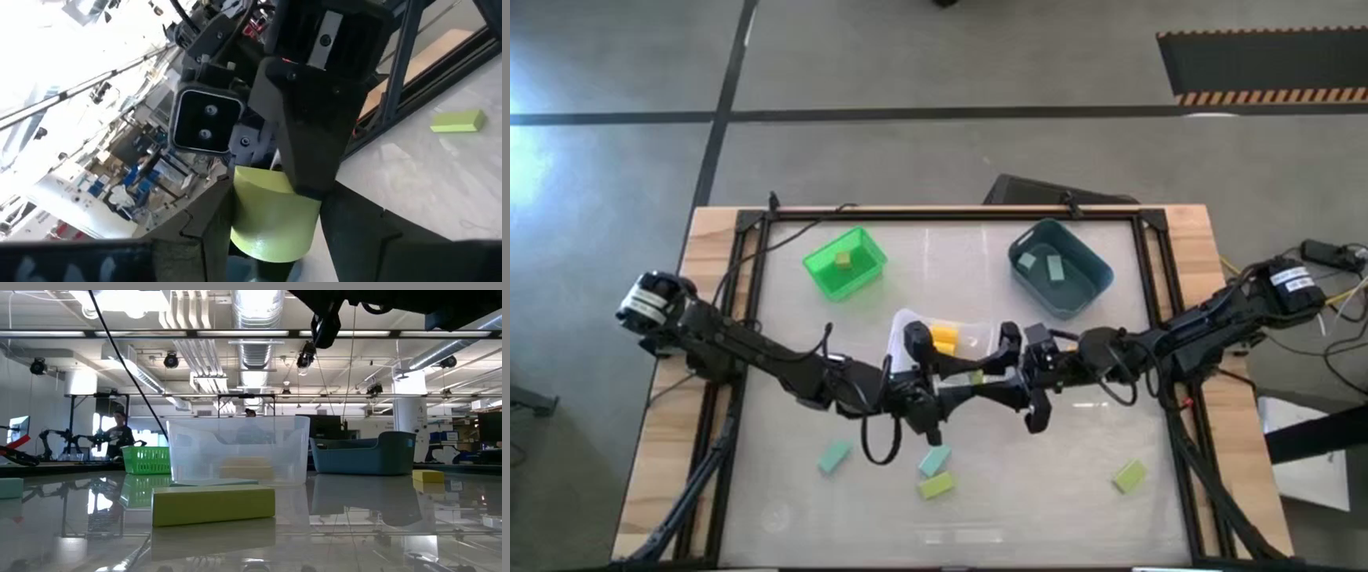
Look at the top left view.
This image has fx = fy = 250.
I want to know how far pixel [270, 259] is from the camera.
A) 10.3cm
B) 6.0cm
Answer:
A
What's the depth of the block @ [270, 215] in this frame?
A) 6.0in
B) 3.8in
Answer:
B
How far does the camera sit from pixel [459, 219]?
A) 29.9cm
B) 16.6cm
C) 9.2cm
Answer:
A
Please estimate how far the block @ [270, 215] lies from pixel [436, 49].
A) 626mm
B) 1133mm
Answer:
A
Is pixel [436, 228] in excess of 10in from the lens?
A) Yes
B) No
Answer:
A
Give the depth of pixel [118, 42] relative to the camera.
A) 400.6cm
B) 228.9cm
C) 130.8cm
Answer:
A
